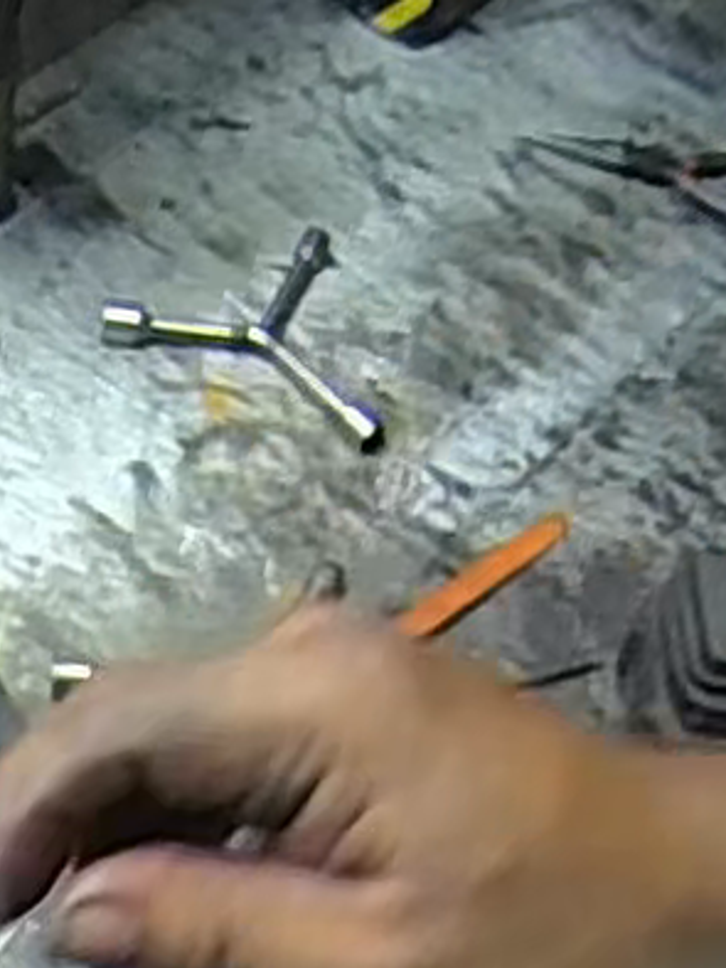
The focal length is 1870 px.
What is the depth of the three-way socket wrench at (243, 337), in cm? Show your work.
Opposite edges: (99, 323), (333, 255)
Actual size across the view ≈ 11.3 cm
Apparent size = √((333 - 99)² + (323 - 255)²) = 244 px
Distance from the camera = focal length × actual size / apparent size = 1870 × 11.3 / 244 = 86.6 cm
